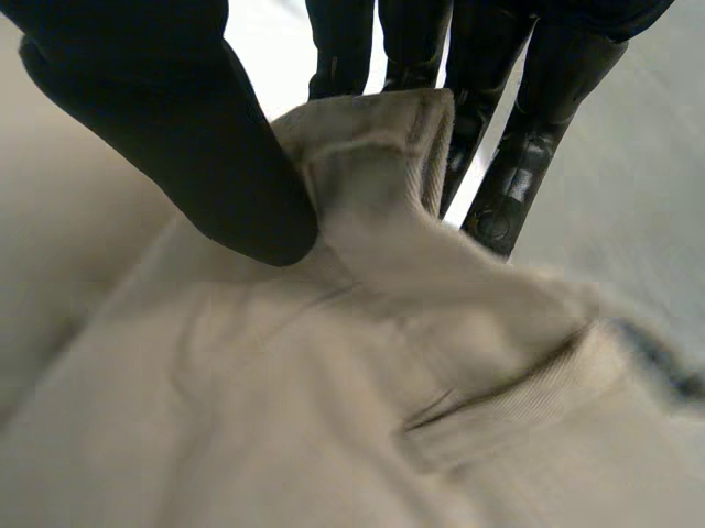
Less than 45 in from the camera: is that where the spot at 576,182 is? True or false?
True.
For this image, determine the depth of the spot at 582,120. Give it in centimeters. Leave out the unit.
63.2
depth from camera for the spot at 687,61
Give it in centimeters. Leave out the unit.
55.7
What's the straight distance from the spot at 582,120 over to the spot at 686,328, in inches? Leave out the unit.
12.5
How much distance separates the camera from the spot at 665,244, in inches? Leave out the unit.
21.6
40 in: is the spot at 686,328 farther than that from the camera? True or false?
False.
